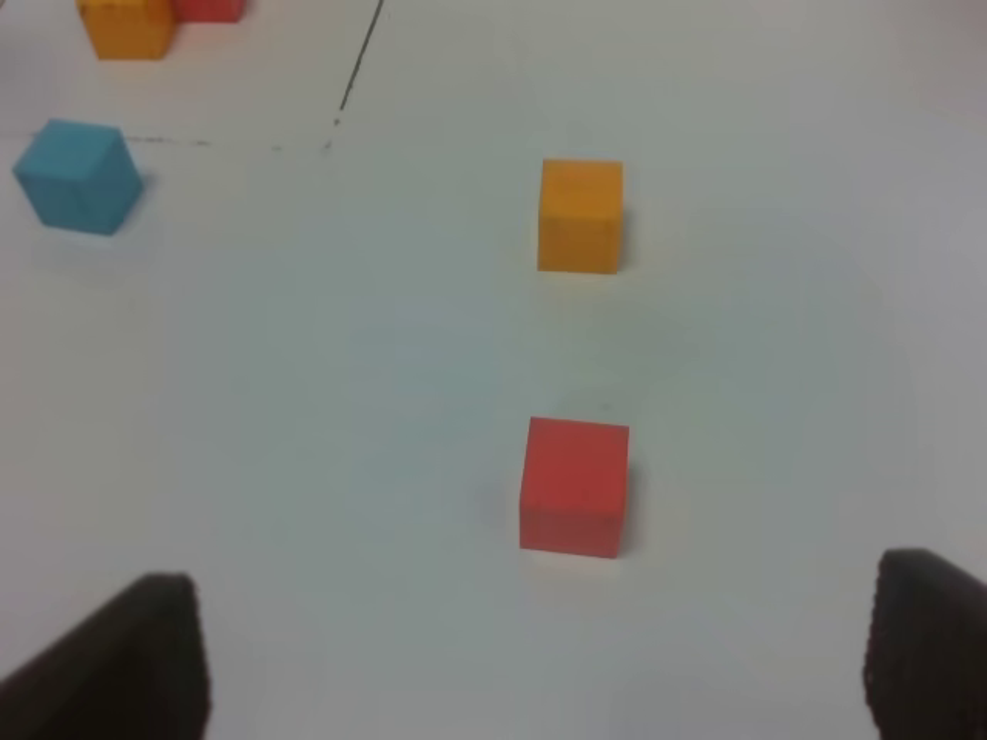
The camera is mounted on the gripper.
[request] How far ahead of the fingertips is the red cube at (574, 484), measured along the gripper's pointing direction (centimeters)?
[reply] 19.3 centimeters from the fingertips.
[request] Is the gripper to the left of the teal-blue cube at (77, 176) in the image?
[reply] No
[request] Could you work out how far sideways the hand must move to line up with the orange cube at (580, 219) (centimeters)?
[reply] Roughly 3.6 centimeters to the right for the orange cube at (580, 219).
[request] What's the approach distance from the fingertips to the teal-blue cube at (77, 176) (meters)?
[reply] 0.330 meters more.
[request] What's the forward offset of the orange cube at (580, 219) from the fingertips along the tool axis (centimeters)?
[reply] Around 30.6 centimeters to go.
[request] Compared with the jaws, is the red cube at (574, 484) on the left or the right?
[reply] Looks like right.
